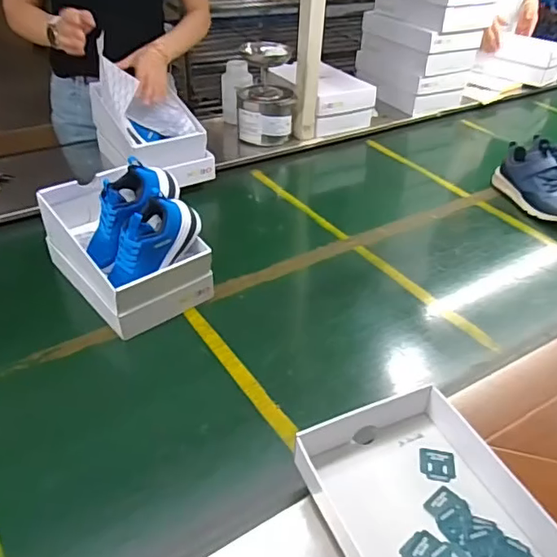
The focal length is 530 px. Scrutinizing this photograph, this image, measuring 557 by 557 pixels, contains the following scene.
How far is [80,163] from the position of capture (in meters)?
1.408

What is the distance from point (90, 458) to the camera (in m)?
0.638

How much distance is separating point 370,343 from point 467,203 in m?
0.505

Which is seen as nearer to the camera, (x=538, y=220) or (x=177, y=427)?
(x=177, y=427)

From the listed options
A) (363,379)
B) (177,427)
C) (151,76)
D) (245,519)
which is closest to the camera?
(245,519)

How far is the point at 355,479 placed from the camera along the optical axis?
1.918 feet

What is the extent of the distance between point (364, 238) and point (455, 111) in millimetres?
769

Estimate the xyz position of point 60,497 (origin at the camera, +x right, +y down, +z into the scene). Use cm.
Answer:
(-24.4, 24.5, 59.3)

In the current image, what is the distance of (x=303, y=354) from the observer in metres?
0.817

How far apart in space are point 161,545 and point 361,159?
117.2cm

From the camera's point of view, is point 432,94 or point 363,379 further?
point 432,94

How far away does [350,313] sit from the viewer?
91.3 cm

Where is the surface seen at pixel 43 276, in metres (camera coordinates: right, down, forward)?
(-0.477, -0.004, 1.077)

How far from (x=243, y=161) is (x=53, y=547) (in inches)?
38.06

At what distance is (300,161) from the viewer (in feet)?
4.559

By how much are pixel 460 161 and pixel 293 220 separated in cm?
111.6

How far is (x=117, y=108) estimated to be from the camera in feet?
3.316

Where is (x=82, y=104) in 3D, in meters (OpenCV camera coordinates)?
(-0.475, -0.422, 1.287)

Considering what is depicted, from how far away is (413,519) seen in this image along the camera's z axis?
0.554 m

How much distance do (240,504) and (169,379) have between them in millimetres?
209

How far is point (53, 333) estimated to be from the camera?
3.528 feet

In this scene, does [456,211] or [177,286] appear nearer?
[177,286]

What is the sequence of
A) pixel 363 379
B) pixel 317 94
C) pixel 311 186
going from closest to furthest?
pixel 363 379 → pixel 317 94 → pixel 311 186
